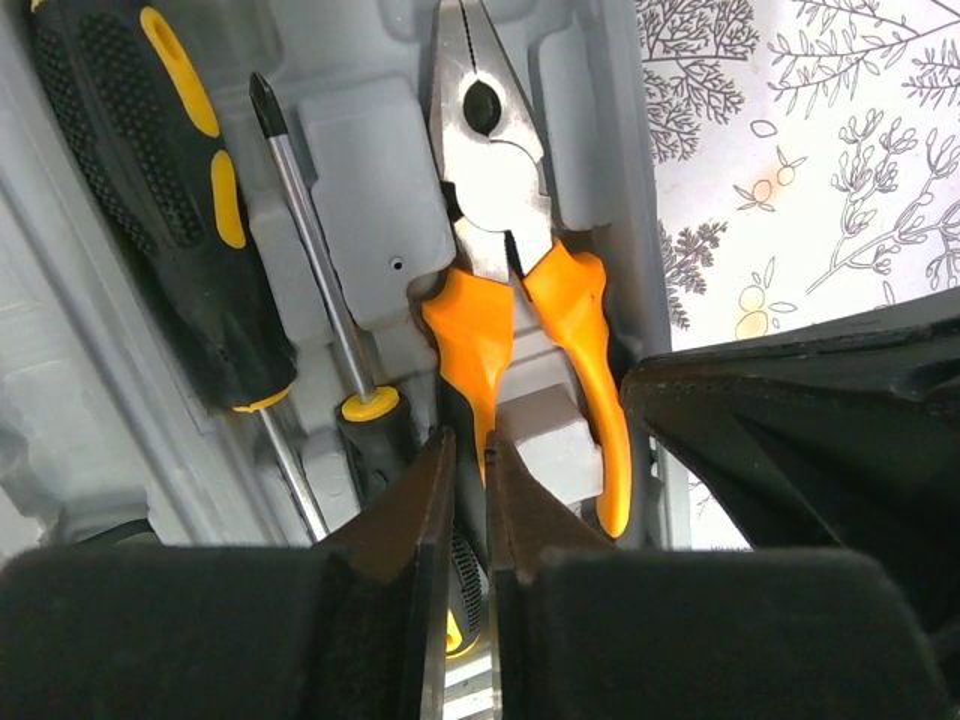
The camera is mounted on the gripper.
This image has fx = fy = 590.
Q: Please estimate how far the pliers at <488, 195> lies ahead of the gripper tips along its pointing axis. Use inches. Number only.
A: 1.3
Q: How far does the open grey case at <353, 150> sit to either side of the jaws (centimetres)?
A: 2.4 left
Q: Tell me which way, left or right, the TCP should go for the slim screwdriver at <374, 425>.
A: left
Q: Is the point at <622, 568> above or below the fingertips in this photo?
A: below
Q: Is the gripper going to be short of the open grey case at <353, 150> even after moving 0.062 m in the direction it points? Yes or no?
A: no
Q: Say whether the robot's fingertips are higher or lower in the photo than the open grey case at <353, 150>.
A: lower
